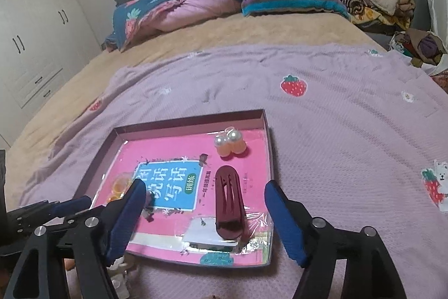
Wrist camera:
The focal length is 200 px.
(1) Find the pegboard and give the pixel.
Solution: I can't find the pegboard in this picture.
(2) Find the dark red hair clip. Give the pixel, then the depth in cm.
Solution: (229, 205), 21.2 cm
